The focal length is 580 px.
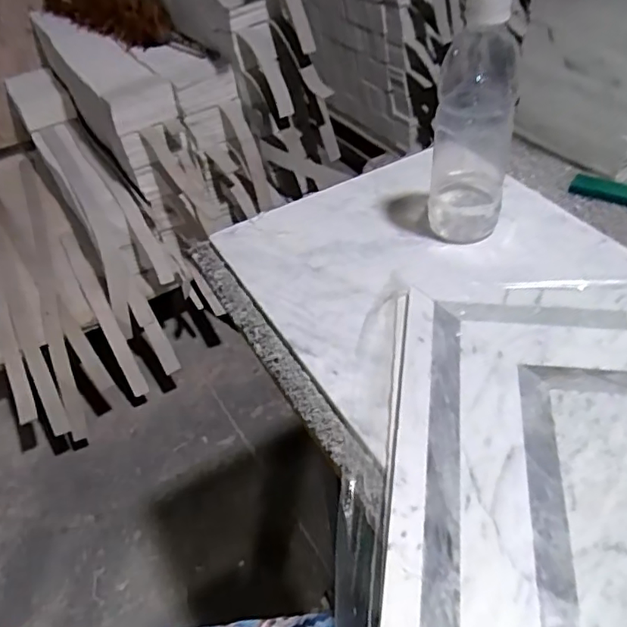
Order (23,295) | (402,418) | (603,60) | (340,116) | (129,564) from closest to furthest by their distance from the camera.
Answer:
(402,418), (603,60), (129,564), (23,295), (340,116)

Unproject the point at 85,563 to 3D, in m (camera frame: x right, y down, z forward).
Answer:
(-0.465, 0.512, 1.174)

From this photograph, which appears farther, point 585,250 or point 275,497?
point 275,497

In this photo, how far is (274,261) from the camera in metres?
0.543

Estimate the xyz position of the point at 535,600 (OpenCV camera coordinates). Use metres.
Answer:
(0.118, 0.152, 0.299)

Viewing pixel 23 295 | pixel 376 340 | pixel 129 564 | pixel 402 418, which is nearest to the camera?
pixel 402 418

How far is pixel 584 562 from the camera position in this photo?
311 millimetres

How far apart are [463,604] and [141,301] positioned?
1330 mm

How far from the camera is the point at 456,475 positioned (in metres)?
0.354

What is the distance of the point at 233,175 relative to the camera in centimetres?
150.1

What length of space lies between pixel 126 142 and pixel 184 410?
67.9cm

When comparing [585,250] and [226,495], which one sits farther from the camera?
[226,495]

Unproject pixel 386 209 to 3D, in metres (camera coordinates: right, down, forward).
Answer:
(0.074, -0.105, 0.584)

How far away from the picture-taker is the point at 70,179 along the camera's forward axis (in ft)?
5.745

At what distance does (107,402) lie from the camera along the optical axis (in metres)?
1.461

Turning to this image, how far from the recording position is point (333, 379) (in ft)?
1.425

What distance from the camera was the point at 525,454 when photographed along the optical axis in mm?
361

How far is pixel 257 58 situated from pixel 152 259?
0.567m

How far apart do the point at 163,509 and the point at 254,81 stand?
1019 mm

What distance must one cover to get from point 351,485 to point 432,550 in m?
0.076

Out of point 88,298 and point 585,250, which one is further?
point 88,298

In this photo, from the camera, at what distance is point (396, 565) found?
0.319 m

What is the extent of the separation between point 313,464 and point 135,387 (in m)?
0.508
